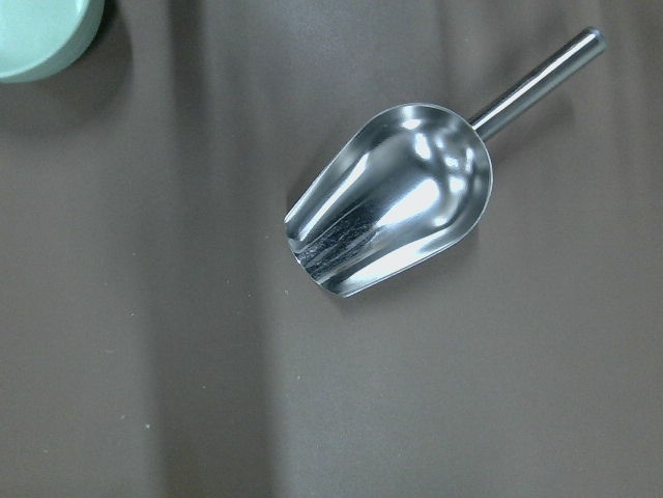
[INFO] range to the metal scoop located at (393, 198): 329 millimetres
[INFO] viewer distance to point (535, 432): 351 millimetres
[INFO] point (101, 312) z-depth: 354 millimetres
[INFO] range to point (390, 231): 331 millimetres
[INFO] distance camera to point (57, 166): 353 millimetres
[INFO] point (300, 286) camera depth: 352 millimetres
